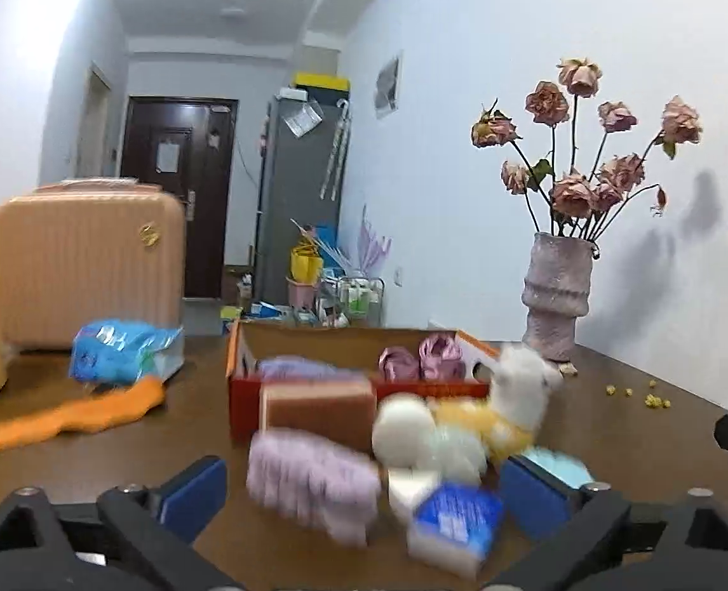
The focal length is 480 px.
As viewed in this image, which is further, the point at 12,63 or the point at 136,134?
the point at 136,134

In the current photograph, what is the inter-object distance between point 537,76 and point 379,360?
106.3 cm

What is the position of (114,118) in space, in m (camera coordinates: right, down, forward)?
(-2.364, -1.750, 3.870)

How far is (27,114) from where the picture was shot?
2110 mm

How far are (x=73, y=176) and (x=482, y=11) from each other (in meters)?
2.910

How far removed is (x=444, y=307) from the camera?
1.766 metres

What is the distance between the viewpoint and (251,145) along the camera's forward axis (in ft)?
15.073

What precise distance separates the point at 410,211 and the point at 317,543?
192.1 centimetres

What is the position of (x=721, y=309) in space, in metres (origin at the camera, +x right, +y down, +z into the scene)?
(0.641, 0.007, 0.677)

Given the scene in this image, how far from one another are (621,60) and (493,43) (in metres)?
0.646

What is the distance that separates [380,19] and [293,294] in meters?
1.873

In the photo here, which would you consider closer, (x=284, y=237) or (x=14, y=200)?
(x=14, y=200)

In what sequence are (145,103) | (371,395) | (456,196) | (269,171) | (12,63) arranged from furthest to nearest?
(145,103)
(269,171)
(12,63)
(456,196)
(371,395)

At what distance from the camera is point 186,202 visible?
450.8cm

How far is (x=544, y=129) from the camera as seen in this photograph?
1204 millimetres

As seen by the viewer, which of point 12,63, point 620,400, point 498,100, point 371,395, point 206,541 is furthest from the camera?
point 12,63

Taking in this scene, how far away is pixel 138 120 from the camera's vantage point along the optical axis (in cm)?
420.6

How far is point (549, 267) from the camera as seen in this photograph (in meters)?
0.826

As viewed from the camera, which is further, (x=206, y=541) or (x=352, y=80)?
(x=352, y=80)

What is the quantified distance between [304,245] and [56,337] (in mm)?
2473

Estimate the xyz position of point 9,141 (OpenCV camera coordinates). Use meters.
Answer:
(-2.049, -0.965, 2.097)

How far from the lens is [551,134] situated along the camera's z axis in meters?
1.172

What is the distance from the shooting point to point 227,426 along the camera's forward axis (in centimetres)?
45.2
